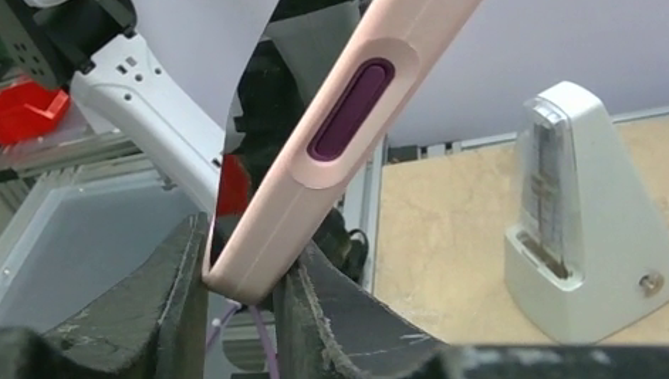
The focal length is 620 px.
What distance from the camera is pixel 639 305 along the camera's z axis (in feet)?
1.677

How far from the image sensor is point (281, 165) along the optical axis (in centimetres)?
10.2

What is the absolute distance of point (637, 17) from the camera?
670mm

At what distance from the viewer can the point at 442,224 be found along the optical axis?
654 mm

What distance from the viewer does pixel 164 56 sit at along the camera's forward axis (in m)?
0.768

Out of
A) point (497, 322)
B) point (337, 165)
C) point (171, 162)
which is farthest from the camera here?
point (497, 322)

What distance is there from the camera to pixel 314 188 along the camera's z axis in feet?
0.332

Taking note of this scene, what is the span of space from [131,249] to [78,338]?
745 millimetres

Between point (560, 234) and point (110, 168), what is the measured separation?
703 mm

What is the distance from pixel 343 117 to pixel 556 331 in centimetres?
47.0

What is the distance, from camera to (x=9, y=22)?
403mm

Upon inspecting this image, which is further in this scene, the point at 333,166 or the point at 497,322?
the point at 497,322

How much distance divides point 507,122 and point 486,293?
10.66 inches

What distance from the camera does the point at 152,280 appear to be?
98 mm

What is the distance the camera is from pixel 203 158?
47.0 cm

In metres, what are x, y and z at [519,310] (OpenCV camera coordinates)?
(0.154, 0.101, 0.557)

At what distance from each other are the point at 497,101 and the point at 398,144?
0.132m

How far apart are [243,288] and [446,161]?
0.630 m

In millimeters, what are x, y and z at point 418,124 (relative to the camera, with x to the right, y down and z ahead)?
(102, -83, 793)

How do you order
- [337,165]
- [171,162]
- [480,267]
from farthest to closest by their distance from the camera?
[480,267]
[171,162]
[337,165]

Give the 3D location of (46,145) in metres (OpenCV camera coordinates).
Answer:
(-0.580, -0.087, 1.169)

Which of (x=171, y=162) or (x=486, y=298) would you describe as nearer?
(x=171, y=162)

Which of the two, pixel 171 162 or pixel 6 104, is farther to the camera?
pixel 6 104
